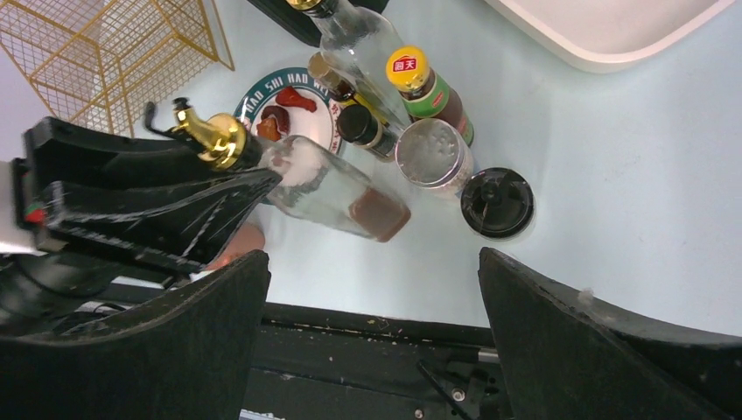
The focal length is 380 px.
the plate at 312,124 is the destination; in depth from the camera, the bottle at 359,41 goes farther
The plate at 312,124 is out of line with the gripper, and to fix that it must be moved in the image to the right.
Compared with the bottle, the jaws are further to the right in the image.
